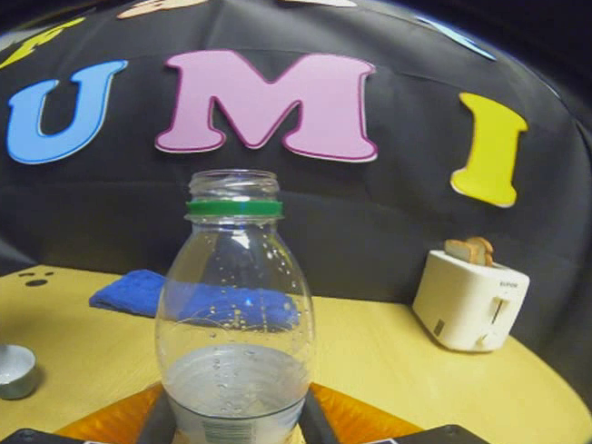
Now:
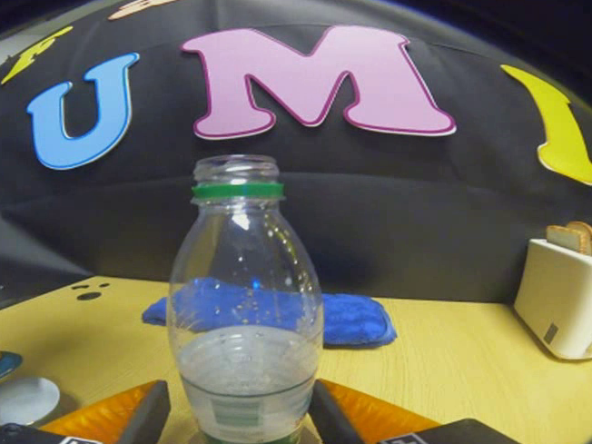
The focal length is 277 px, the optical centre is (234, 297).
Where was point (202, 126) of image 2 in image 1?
[162, 139]
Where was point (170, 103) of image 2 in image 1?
[138, 113]
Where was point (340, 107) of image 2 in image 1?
[282, 133]
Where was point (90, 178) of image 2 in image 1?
[51, 174]
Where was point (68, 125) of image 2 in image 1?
[44, 122]
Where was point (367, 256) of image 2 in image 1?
hidden
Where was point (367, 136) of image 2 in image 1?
[297, 159]
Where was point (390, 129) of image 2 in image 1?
[318, 154]
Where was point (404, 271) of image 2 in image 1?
[319, 279]
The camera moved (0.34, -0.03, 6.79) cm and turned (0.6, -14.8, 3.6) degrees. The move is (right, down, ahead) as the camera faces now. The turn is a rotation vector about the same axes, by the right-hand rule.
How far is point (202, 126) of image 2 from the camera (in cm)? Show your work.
Match in image 1: (162, 139)
Lens distortion: too large to triangulate
Estimated depth ≈ 36.5 cm
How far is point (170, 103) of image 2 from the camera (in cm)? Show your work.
Match in image 1: (138, 113)
Lens distortion: too large to triangulate
Estimated depth ≈ 34.5 cm
